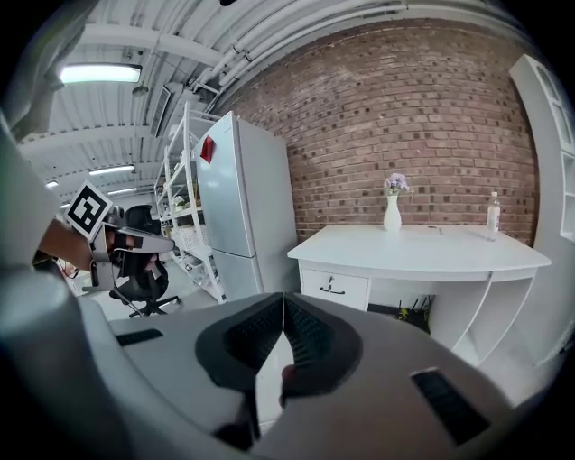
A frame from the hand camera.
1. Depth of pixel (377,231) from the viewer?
The camera is 72.9 centimeters from pixel (377,231).
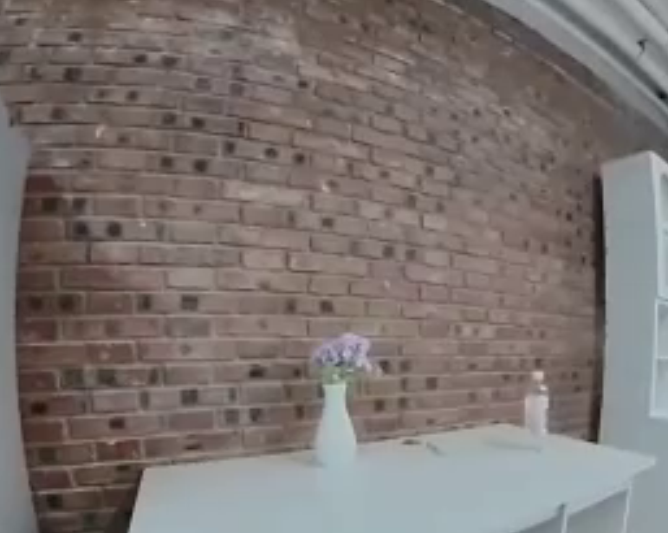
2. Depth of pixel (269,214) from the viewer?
The camera is 109.2 centimeters from pixel (269,214).
